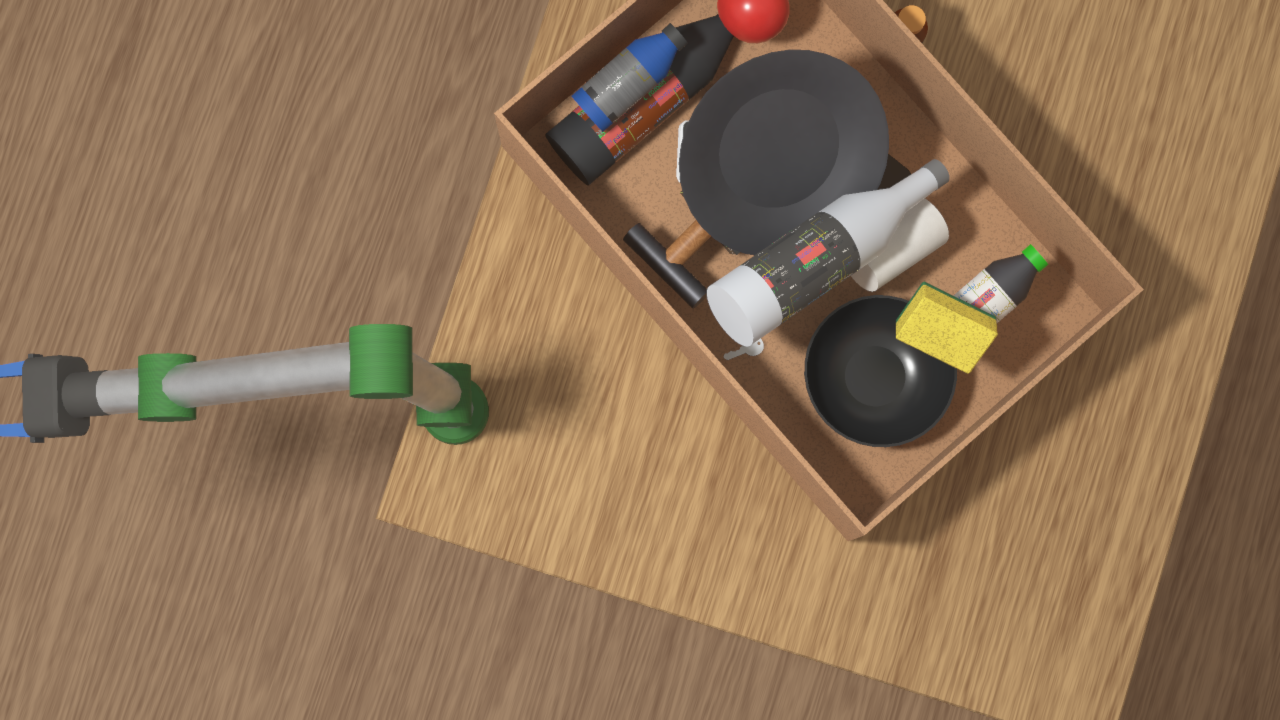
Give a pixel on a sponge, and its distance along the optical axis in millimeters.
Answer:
(946,327), 2390 millimeters

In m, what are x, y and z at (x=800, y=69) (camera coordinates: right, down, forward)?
(0.170, -0.308, 2.371)

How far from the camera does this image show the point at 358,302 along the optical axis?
341.5 cm

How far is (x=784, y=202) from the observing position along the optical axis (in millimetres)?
2444

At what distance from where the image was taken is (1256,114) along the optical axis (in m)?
2.591

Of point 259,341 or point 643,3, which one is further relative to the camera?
point 259,341

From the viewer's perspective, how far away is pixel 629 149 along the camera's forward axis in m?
2.532

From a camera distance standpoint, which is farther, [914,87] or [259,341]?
[259,341]

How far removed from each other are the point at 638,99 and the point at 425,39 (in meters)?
1.071

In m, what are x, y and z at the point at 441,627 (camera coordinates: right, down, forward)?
(-0.298, 0.401, 3.358)

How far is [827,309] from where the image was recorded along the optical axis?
100.59 inches

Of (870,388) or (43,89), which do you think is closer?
(870,388)

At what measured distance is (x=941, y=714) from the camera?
335.1cm

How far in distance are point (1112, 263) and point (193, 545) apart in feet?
5.166

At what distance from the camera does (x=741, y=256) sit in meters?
2.561

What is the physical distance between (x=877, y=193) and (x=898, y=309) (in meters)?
0.168

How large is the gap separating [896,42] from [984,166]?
0.591 ft

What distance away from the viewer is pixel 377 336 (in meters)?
2.029

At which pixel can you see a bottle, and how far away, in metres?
(815, 256), 2.354 metres
